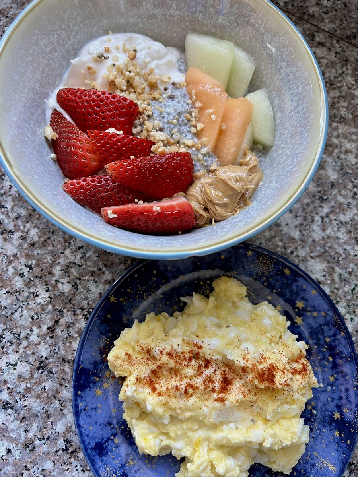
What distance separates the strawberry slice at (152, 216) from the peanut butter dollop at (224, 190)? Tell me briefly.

Looks like 3.6 cm.

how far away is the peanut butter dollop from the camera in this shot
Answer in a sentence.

It's about 27.6 cm away.

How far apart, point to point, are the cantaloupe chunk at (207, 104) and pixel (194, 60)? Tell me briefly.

approx 2.5 cm

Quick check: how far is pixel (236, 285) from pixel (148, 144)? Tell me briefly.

8.2 cm

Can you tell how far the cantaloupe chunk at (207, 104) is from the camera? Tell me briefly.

About 28.6 cm from the camera.

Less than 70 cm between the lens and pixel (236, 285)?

Yes.

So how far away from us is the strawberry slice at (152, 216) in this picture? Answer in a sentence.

It's 26.6 cm away.

